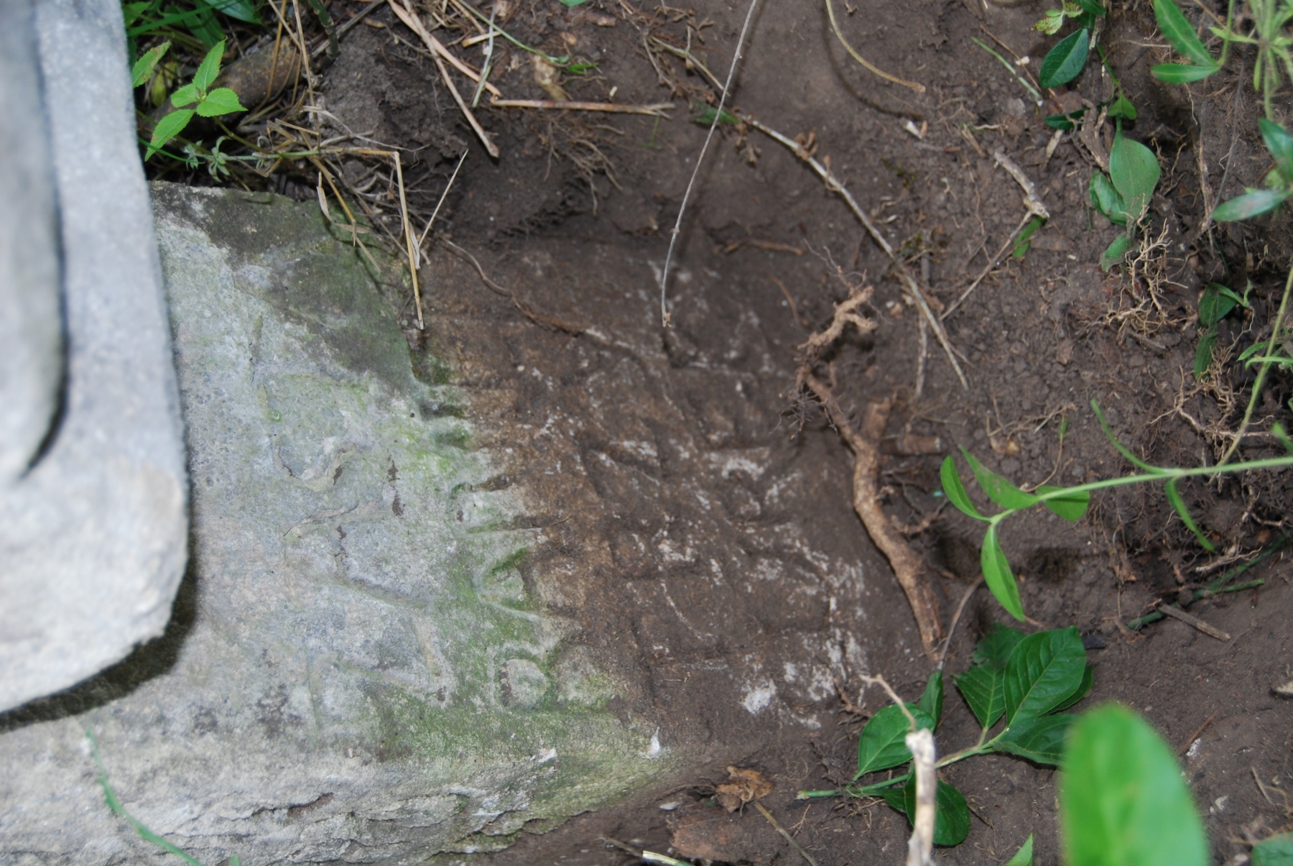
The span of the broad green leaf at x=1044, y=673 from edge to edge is 1.2 inches.
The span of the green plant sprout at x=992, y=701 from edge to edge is 3.5 inches.
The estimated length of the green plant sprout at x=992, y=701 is 5.5 inches.
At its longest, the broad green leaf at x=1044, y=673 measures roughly 2.0 inches.
